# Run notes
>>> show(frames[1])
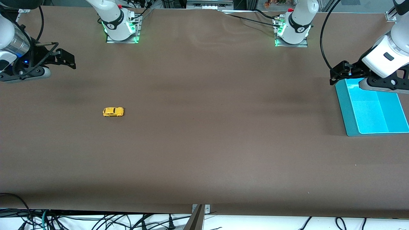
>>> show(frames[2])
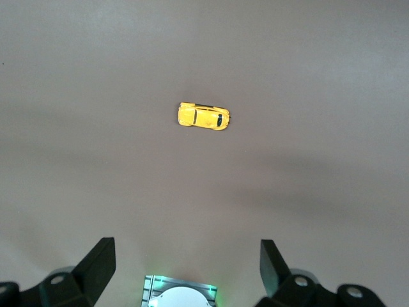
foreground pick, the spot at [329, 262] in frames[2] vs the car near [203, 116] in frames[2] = the car near [203, 116] in frames[2]
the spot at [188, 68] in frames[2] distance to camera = 19.7 inches
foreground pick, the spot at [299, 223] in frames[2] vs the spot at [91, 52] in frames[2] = the spot at [91, 52] in frames[2]
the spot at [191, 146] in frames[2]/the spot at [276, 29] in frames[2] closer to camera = the spot at [276, 29] in frames[2]
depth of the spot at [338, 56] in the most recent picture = 19.0 inches
